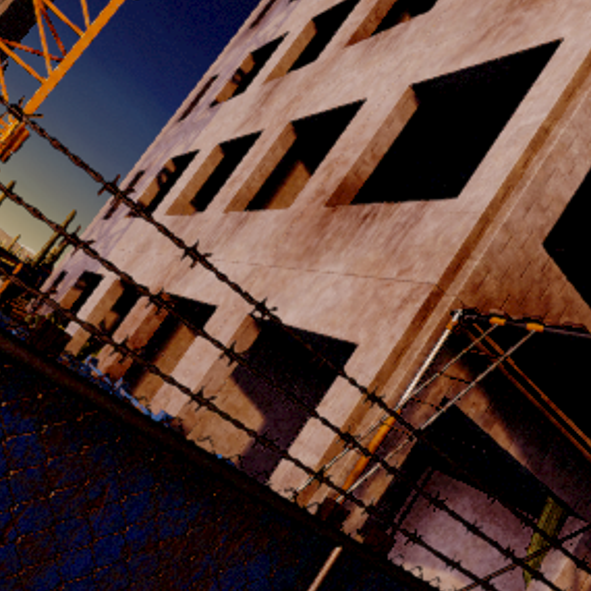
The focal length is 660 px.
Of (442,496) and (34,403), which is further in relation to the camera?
(442,496)

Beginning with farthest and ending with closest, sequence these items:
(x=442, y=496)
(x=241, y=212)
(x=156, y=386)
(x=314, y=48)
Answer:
(x=314, y=48) > (x=442, y=496) > (x=156, y=386) > (x=241, y=212)

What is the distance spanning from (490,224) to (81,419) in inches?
214

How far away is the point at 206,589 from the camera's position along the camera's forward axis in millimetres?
1690

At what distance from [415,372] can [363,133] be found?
5.06m

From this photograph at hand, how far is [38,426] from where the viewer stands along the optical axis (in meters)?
1.51

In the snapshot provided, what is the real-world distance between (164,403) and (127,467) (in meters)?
7.89

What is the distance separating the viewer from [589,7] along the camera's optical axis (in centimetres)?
728

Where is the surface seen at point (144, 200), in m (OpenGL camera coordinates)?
(-4.09, 2.50, -20.51)

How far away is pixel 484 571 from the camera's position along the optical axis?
12933 mm

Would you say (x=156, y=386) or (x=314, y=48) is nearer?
(x=156, y=386)

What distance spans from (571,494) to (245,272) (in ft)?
18.2

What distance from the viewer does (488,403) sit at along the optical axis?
6.33 metres

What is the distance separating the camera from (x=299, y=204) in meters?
10.2

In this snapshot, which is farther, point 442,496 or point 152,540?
point 442,496

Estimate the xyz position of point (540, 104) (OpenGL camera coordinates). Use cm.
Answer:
(249, 187, -676)

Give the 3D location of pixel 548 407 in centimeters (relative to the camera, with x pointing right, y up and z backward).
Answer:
(258, -113, -636)

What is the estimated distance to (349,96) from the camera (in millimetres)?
11645

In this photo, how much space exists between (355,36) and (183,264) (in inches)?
222

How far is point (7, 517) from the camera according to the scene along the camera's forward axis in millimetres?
1491

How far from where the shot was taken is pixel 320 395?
1465 cm

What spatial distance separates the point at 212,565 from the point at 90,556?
0.30 meters

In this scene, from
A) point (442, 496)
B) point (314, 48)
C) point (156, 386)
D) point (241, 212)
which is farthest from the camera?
point (314, 48)
